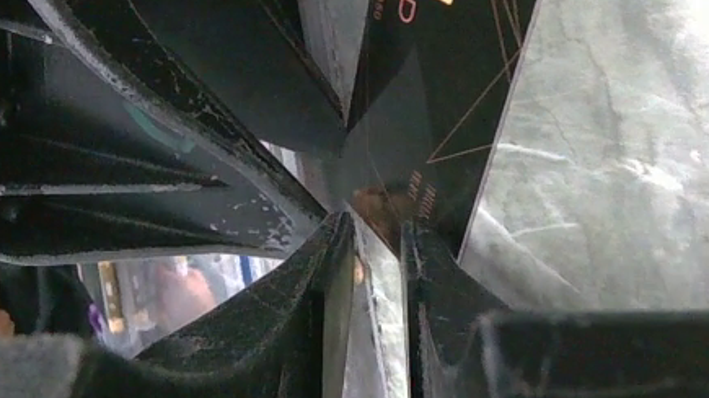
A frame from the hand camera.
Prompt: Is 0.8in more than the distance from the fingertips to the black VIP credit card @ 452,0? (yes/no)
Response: no

